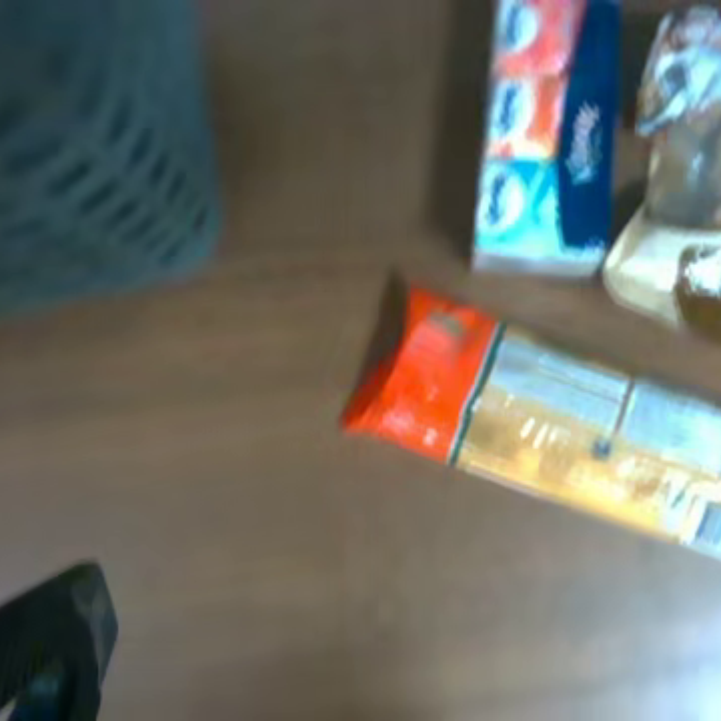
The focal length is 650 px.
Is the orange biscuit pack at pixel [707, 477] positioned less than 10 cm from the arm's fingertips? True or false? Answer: False
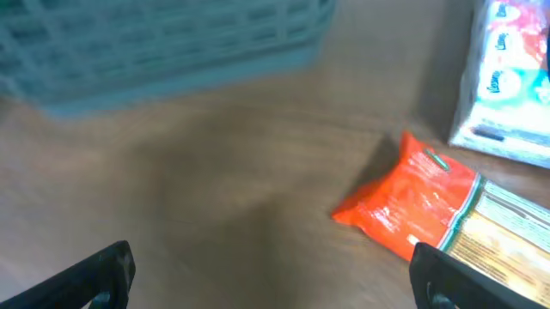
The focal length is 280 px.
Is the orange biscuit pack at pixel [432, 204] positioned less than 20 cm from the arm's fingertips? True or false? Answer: True
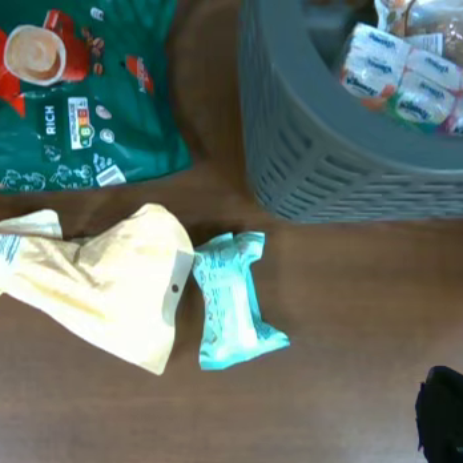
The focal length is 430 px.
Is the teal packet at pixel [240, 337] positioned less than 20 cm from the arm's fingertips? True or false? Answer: False
